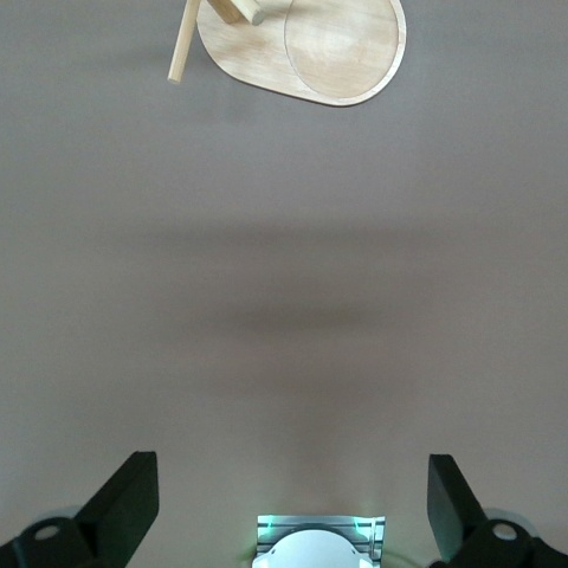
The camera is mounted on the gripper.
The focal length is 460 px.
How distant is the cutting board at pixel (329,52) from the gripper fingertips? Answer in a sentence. From the end effector fingertips to the cutting board at pixel (329,52) it is 44.5 cm.
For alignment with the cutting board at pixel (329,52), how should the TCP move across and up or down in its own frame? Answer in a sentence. To line the gripper up with the cutting board at pixel (329,52) in its own frame, it should move 1.5 cm to the right and 28.3 cm up.
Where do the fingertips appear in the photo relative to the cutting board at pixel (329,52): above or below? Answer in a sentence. The fingertips appear below the cutting board at pixel (329,52) in the photo.
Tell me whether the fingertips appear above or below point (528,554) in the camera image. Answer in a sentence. The fingertips appear above point (528,554) in the camera image.
